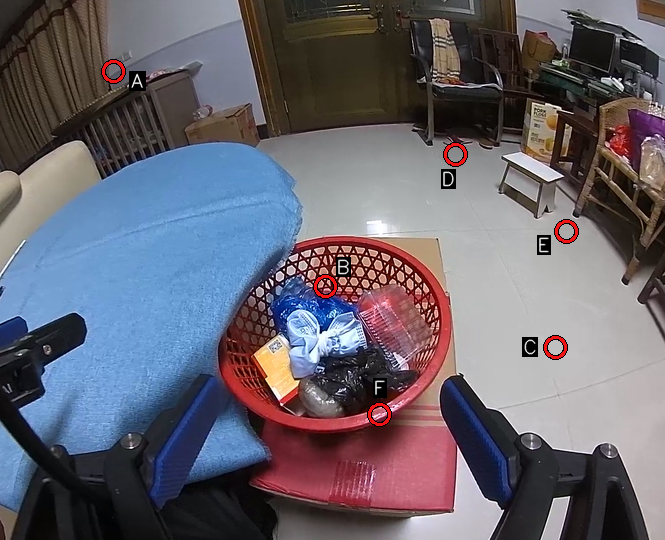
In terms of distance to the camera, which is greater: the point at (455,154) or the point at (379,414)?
point at (455,154)

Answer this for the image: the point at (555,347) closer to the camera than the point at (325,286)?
nope

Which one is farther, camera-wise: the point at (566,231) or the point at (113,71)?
point at (113,71)

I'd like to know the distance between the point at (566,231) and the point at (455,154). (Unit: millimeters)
940

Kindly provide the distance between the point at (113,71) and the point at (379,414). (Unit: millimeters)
3295

